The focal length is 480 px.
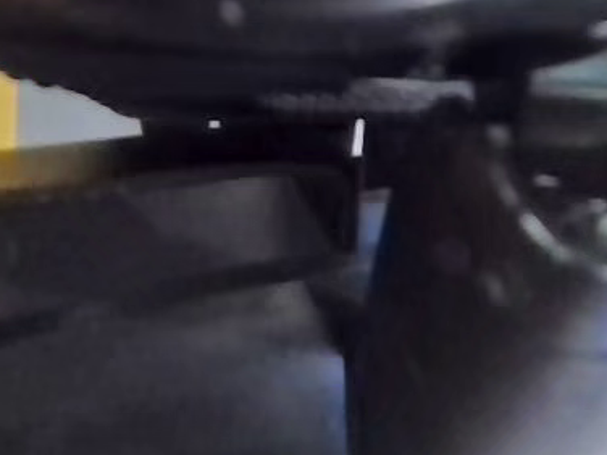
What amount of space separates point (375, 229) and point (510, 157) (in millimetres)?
42

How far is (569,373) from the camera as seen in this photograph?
0.159ft

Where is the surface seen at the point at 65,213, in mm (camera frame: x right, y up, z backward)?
(-40, 2, -80)

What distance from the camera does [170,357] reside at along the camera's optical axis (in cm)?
10.1

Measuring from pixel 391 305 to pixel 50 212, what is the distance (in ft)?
0.19

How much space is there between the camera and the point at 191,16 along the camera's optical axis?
4.6cm

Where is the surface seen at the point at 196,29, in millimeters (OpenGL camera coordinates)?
(-11, 20, -48)

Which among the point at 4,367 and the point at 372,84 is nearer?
the point at 372,84

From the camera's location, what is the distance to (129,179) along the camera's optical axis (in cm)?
7.4

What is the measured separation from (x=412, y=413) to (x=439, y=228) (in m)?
0.03

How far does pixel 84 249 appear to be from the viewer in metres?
0.09

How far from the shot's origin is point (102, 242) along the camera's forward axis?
0.276 ft

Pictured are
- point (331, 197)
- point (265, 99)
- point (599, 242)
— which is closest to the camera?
point (599, 242)

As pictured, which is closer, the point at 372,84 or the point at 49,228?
the point at 372,84

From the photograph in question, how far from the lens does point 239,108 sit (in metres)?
0.07

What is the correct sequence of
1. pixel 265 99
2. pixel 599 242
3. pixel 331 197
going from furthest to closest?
pixel 331 197, pixel 265 99, pixel 599 242

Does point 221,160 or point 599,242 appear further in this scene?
point 221,160

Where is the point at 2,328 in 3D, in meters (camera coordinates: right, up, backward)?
(-0.067, -0.022, -0.107)

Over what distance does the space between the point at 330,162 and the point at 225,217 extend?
2.2 centimetres

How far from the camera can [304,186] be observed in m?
0.08

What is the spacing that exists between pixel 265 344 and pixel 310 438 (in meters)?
0.03

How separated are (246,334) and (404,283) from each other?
4.8 centimetres

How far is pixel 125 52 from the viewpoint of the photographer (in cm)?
5.1
